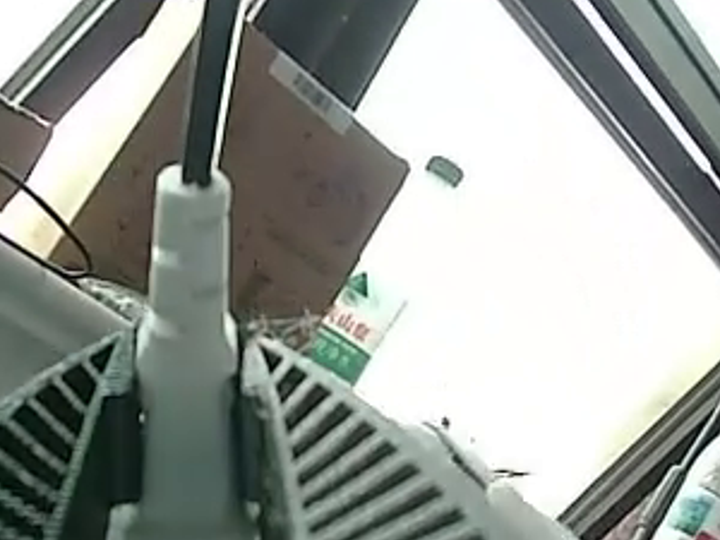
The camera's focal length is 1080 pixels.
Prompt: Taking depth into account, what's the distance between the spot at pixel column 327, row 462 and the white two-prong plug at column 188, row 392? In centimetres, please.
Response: 2.7 cm

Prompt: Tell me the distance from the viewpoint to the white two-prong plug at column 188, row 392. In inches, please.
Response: 4.9 in

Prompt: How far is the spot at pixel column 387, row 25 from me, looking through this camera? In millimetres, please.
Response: 900 mm

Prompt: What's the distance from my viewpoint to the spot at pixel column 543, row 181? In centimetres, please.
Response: 125.0 cm

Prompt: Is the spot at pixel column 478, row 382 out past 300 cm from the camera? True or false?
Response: False

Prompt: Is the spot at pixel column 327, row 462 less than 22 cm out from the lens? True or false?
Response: True

